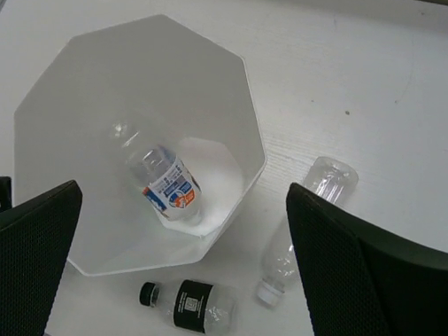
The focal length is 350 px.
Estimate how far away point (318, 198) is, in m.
0.121
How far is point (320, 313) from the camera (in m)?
0.107
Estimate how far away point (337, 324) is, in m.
0.094
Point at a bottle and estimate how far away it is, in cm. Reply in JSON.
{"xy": [195, 306], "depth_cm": 45.0}
